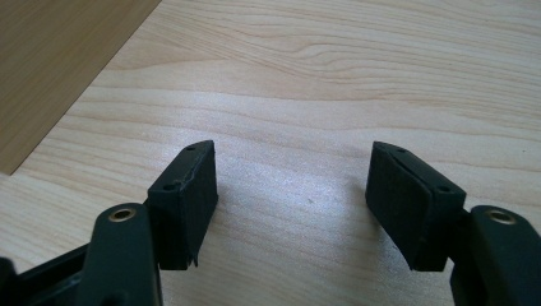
I'd like to know how much farther the surface at (128,35) is than the surface at (236,269) from where the camera is. Tell me briefly. Roughly 0.054 m.
Give an estimate of the distance between the surface at (128,35) and the box wall @ (58,63). Tell me briefly. Roughly 0.043 m.
distance from camera to the box wall @ (58,63)? Answer in a sentence. The box wall @ (58,63) sits about 0.116 m away.
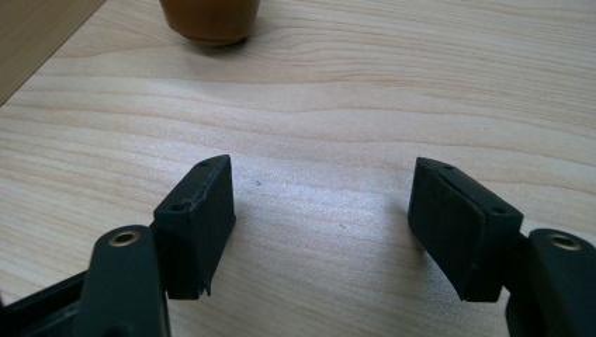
Give an estimate of the distance between the surface at (394,207) and the small brown capsule @ (208,17). Tell me briefly. Roughly 0.103 m.
distance from camera to the surface at (207,108)? Answer in a sentence. The surface at (207,108) sits about 0.129 m away.
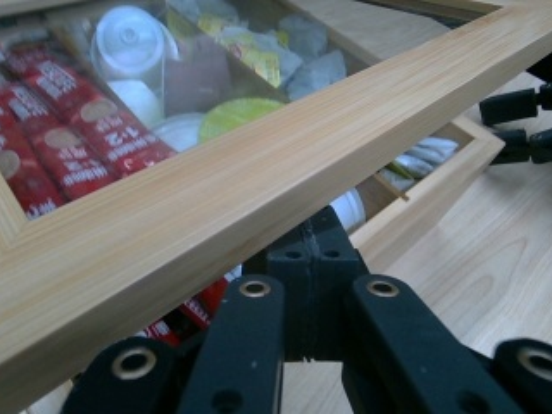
Give an estimate of the distance between the box lid @ (256,183) and the sachets @ (56,130). Tell me briefly. Roughly 0.122 m.
distance from camera to the sachets @ (56,130)? Answer in a sentence. The sachets @ (56,130) sit about 0.160 m away.
